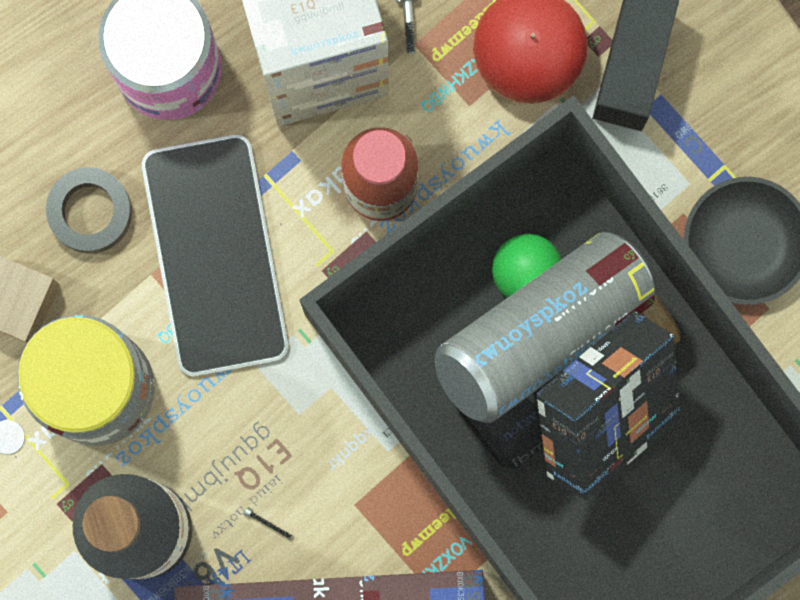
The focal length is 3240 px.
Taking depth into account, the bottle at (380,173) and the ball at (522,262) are 0.13 m apart.
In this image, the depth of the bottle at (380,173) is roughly 1.87 m.
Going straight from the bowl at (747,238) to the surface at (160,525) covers 0.42 m.
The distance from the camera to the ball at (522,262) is 1.96 m.
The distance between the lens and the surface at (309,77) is 1.86 m.
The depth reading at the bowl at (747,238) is 2.00 m.
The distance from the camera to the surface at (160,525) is 1.83 m.
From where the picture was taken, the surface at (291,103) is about 1.94 m away.
